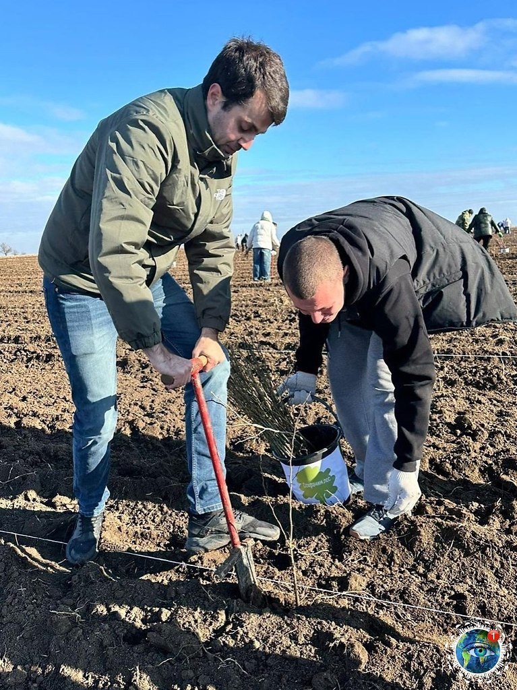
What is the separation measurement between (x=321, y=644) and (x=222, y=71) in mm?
1840

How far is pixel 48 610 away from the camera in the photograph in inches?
80.8

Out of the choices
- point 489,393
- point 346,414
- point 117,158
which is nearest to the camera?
point 117,158

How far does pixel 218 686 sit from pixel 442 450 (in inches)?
72.3

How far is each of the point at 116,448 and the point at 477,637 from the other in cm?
210

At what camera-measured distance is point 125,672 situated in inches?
71.9

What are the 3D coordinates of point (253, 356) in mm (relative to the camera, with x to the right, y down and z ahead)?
(-28, 58, 3006)

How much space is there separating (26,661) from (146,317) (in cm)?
122

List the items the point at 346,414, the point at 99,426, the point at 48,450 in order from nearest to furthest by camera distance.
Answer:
1. the point at 99,426
2. the point at 346,414
3. the point at 48,450

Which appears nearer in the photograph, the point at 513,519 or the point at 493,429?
the point at 513,519

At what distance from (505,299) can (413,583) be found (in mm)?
1188

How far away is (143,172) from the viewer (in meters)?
1.74

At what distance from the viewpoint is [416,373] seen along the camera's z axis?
2039mm

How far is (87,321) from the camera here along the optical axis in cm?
207

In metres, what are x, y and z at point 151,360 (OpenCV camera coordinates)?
(-0.36, 0.05, 1.93)

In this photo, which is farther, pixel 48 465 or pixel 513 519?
pixel 48 465

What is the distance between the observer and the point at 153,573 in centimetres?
227

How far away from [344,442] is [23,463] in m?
1.78

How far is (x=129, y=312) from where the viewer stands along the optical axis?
1.78 meters

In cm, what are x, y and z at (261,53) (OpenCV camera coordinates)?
(1, -88, 174)

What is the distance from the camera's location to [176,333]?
2258 mm

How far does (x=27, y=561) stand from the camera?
2.34 m

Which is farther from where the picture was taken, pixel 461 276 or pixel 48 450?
pixel 48 450
